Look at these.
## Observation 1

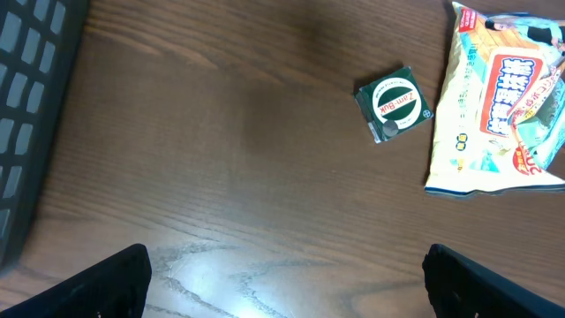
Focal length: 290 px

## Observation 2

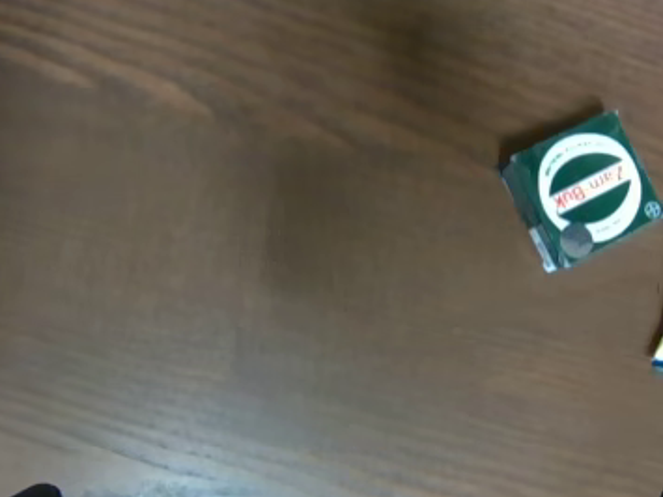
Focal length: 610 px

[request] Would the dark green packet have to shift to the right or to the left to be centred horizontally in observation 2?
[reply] left
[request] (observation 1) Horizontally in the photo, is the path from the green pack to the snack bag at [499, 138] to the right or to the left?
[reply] right
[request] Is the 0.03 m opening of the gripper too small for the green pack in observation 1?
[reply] yes
